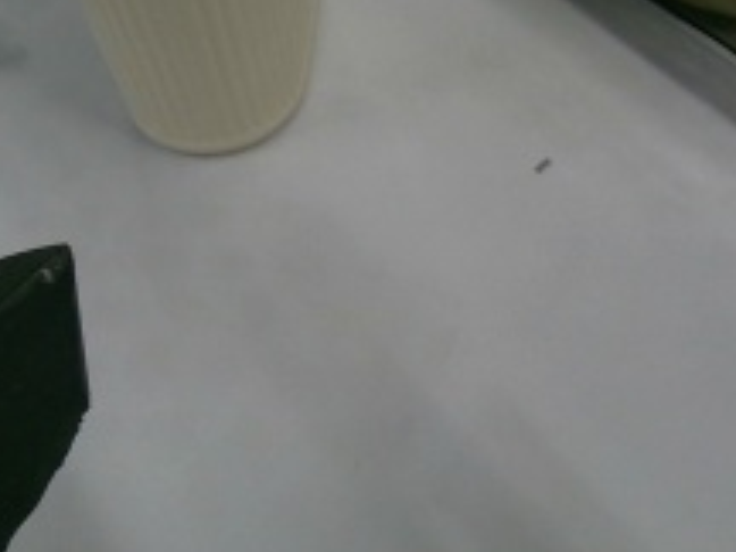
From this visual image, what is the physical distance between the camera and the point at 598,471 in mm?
171

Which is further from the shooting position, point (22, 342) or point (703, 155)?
point (703, 155)

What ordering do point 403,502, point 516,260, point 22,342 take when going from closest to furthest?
point 22,342, point 403,502, point 516,260

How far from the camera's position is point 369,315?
0.192 metres

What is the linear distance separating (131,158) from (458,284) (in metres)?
0.105

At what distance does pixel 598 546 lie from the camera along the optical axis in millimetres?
164

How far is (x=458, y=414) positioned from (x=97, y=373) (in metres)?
0.091

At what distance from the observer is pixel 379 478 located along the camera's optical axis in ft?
0.567

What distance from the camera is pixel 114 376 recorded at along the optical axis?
0.188 m

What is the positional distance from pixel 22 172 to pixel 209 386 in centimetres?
9.4

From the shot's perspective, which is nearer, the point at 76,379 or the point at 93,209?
the point at 76,379

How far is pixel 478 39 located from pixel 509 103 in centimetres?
2.8

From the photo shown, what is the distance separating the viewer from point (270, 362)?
0.614ft

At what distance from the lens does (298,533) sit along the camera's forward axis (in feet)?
0.553

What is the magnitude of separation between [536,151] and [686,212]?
44mm

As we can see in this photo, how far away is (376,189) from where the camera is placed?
0.210 metres

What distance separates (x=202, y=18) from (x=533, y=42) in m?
0.109

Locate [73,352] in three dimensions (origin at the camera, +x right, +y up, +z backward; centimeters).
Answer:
(-3.3, -0.9, -8.4)

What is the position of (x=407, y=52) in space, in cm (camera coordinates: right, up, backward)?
(1.3, 7.2, -23.4)

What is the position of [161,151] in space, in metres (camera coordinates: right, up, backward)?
(-0.062, 0.038, -0.221)

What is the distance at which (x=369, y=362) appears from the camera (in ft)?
0.610

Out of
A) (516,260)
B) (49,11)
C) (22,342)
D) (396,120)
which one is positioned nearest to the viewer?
(22,342)

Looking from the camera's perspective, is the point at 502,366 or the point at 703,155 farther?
the point at 703,155
